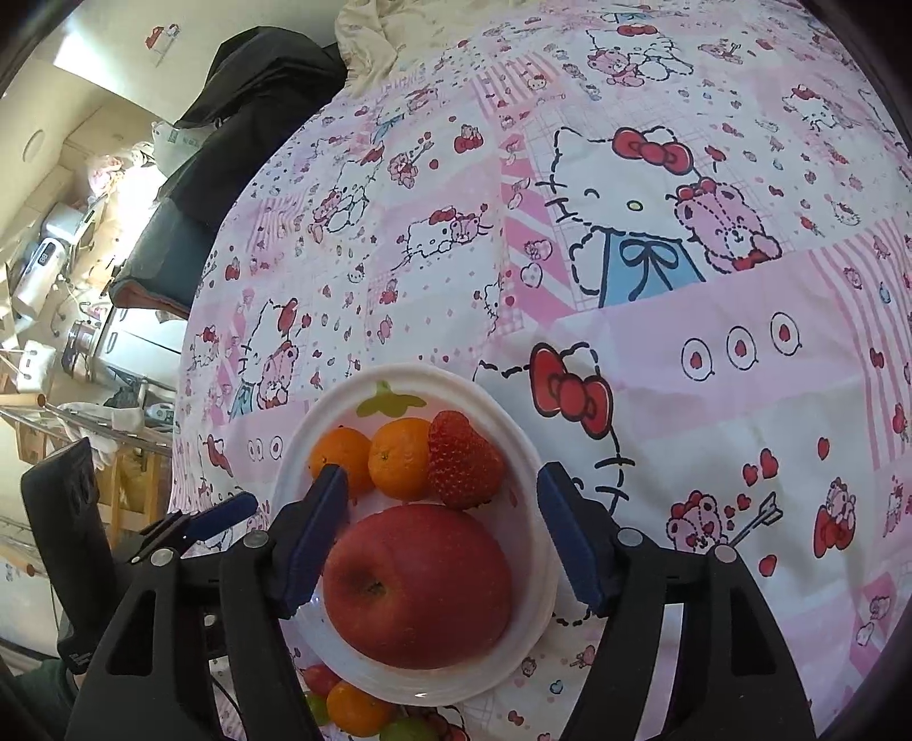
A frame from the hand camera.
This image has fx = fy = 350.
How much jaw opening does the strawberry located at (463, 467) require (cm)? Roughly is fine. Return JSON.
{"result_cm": 3}

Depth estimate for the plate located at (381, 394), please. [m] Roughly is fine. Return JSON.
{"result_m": 0.21}

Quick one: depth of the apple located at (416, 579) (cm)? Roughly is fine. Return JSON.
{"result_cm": 11}

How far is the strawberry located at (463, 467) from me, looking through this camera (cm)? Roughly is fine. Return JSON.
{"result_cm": 14}

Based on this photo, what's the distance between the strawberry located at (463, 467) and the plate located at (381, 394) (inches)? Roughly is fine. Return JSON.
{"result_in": 3}

